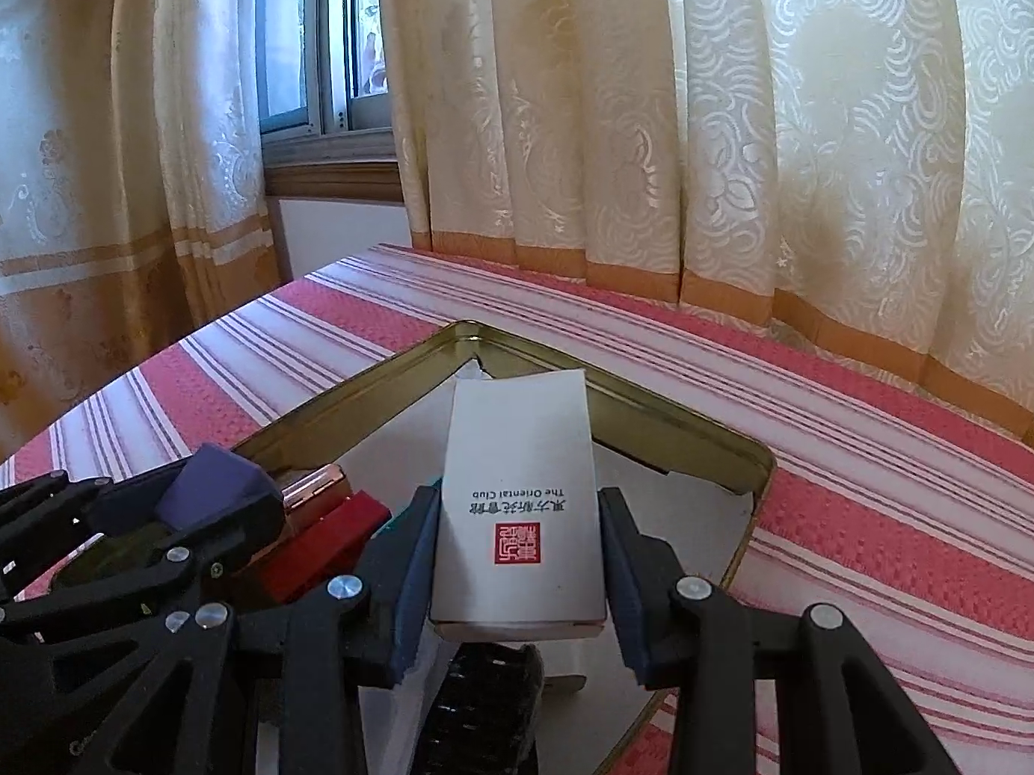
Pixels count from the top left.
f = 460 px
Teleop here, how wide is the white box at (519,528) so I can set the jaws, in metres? I'd say 0.039 m.
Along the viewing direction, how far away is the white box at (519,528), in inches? Close to 4.2 in.
